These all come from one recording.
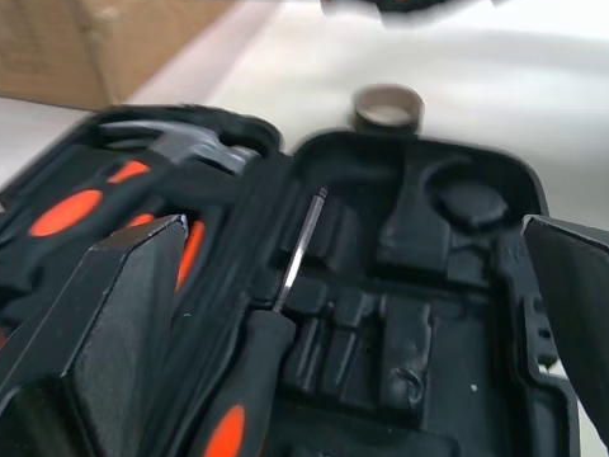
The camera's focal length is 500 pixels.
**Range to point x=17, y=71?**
0.396 m

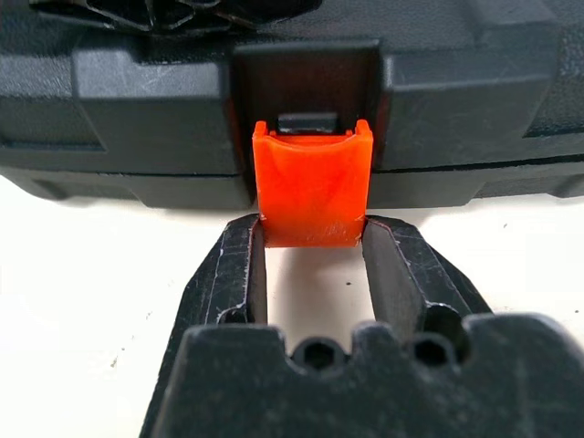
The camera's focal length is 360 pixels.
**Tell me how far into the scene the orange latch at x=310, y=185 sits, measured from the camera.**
0.089 m

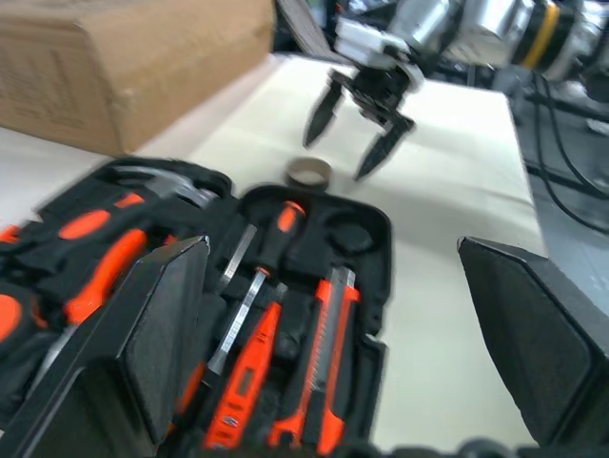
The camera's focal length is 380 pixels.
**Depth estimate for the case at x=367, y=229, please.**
0.336 m

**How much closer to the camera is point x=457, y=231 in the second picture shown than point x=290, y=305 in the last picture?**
0.148 m

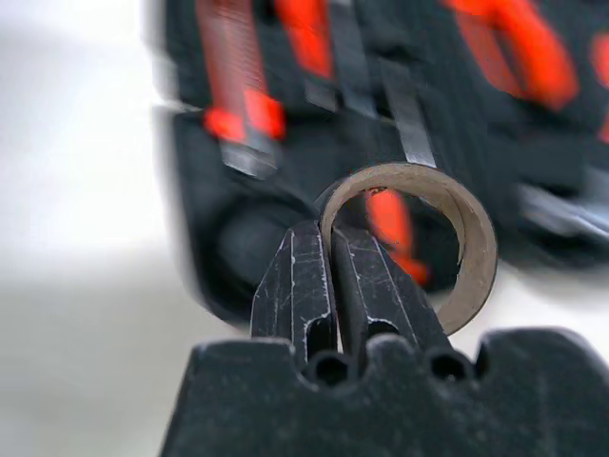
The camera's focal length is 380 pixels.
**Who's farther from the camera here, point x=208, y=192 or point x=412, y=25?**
point x=412, y=25

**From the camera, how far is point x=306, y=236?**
0.087 m

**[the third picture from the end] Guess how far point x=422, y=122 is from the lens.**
0.080 m

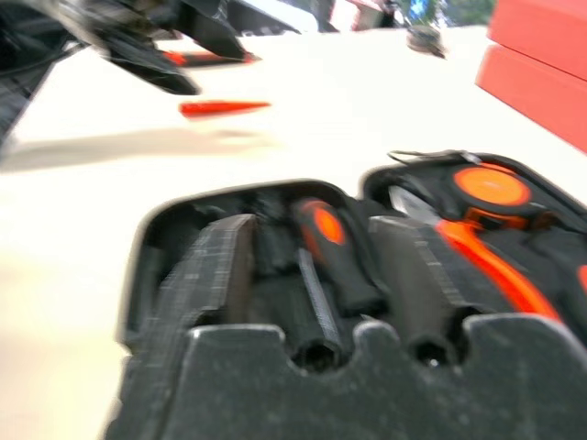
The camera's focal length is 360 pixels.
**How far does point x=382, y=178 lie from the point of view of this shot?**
0.266 m

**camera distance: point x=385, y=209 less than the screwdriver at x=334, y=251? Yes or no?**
no

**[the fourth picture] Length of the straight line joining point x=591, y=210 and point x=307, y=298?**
0.193 m

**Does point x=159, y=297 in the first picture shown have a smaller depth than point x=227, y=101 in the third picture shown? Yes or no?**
yes

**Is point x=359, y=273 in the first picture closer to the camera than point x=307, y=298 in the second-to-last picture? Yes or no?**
no

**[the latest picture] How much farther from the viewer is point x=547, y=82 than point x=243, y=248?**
0.310 m

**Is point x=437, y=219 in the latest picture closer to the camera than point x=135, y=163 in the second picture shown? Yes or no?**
no

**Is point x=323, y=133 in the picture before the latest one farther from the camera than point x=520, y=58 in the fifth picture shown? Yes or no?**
no

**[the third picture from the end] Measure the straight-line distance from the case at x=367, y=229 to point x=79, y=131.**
0.342 m

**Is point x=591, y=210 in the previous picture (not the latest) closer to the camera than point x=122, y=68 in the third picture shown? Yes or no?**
yes

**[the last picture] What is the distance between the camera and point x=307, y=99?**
0.458 m

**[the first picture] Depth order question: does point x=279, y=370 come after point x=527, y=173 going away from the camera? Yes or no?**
no

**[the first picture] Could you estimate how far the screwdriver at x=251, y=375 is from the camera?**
0.203 m

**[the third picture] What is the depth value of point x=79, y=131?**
0.424 m

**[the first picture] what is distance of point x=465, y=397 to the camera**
0.203 m

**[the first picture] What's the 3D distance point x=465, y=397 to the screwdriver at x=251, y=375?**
0.086 m

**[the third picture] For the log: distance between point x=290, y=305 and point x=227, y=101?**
0.370 m

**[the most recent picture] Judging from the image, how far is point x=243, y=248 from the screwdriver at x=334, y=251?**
0.133 m

